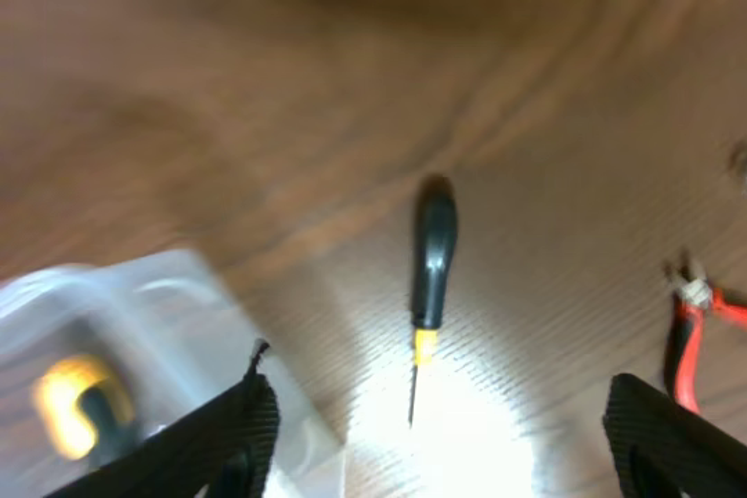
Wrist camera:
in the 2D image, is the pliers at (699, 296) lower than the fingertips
no
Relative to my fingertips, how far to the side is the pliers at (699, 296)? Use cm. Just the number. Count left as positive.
-16.1
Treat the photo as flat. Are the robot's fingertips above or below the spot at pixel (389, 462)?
above
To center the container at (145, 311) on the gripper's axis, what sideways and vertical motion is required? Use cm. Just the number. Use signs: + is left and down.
(16.6, 6.7)
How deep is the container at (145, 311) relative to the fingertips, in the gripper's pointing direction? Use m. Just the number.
0.141
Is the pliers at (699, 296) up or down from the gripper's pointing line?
down
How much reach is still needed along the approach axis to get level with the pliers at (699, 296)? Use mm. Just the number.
169
